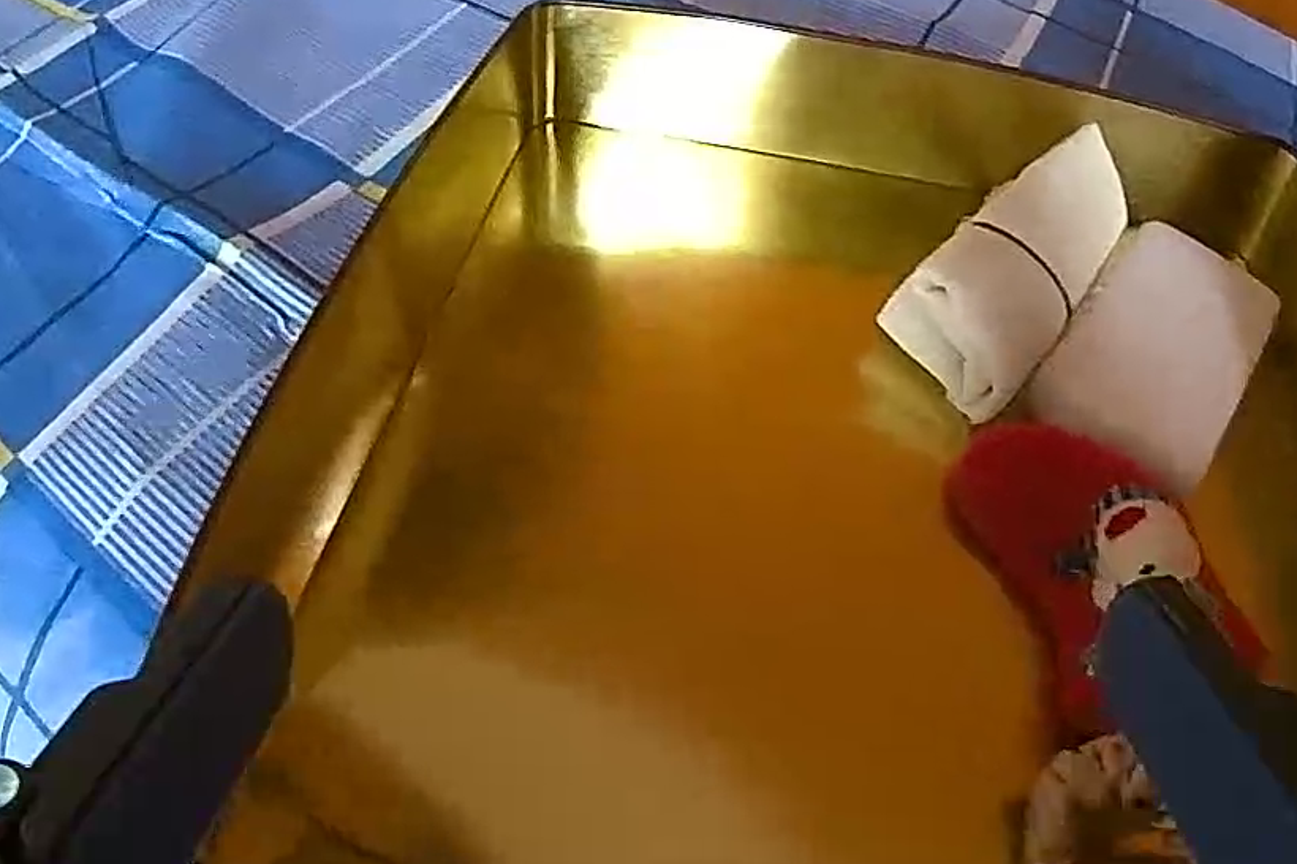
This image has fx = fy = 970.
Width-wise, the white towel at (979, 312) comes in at 4 cm.
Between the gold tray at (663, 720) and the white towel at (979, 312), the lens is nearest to the gold tray.
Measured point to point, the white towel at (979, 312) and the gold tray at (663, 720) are 13 cm apart.
